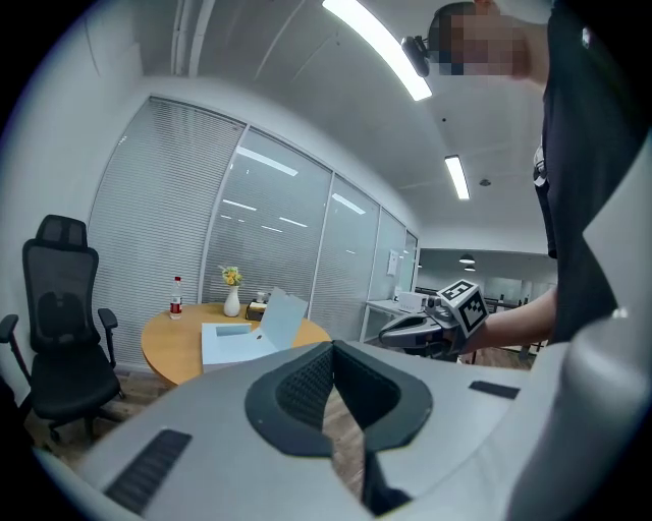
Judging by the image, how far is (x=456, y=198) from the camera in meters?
2.780

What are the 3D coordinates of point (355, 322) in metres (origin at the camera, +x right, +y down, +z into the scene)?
(0.426, 0.925, 2.209)

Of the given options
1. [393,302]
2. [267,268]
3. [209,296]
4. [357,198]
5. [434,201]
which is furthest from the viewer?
[434,201]

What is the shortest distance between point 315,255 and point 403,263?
7.720 feet

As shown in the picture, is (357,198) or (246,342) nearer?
(246,342)

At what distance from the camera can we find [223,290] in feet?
3.724

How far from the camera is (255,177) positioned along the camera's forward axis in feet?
4.048

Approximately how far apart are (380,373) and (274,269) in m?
1.452

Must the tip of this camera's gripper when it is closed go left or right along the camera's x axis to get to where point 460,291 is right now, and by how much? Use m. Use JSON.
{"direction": "right", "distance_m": 0.226}

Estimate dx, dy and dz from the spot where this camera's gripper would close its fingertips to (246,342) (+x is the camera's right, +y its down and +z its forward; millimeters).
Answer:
(-383, 324, 502)

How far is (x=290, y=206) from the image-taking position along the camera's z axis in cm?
148.1

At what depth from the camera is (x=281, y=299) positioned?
69.8cm

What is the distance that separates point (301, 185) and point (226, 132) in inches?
35.88

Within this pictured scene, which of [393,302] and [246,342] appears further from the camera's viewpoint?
[393,302]

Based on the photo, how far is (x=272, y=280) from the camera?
1410mm

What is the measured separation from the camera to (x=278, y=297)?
0.724 meters

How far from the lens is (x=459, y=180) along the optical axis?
5.805ft

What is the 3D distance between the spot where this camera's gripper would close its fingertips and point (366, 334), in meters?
2.624

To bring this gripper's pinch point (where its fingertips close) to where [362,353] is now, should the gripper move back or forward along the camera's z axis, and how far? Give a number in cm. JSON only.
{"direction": "back", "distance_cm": 2.2}

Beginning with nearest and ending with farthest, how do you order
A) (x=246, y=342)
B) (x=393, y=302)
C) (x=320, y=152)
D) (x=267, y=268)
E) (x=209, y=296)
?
1. (x=246, y=342)
2. (x=209, y=296)
3. (x=267, y=268)
4. (x=320, y=152)
5. (x=393, y=302)

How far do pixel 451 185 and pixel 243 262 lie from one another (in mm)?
3866

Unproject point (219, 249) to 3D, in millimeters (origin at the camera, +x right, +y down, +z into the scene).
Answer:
(-882, -95, 1105)

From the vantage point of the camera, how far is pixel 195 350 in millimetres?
429

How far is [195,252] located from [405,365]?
1.418 m

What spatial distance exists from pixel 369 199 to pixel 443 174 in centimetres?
177.5

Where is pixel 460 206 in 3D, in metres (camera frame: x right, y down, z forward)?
(3.261, -1.350, 2.899)

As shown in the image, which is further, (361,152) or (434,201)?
(434,201)
